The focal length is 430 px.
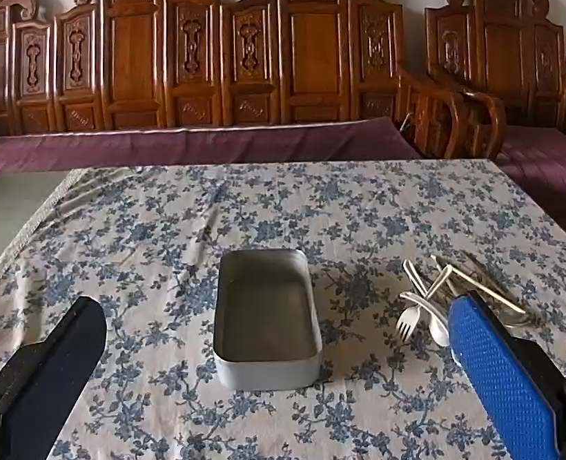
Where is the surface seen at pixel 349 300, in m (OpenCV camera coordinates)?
(0.095, 0.102, 0.600)

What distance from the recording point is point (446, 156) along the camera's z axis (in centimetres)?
111.1

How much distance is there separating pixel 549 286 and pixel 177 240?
24.96 inches

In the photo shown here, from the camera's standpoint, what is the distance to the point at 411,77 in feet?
4.511

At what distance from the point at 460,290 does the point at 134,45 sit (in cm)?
144.2

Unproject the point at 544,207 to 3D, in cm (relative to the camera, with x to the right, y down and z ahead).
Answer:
(80.0, -4.7, 112.2)

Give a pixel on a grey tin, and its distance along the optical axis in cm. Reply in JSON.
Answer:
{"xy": [267, 317], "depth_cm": 57.1}

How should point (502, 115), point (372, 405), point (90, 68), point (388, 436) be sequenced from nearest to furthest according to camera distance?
point (388, 436) → point (372, 405) → point (502, 115) → point (90, 68)

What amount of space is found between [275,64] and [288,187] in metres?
0.807

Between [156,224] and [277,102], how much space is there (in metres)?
0.944

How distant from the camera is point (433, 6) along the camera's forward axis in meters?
1.475

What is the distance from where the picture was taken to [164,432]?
414mm

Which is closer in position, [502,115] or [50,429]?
[50,429]

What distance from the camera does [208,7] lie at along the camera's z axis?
1.423 metres

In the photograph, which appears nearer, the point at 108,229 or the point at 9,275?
the point at 9,275

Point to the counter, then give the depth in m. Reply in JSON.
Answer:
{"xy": [153, 441], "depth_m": 0.402}

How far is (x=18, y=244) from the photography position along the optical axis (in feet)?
2.276

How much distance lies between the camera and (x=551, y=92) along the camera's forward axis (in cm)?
153.5

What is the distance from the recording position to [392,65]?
1515mm
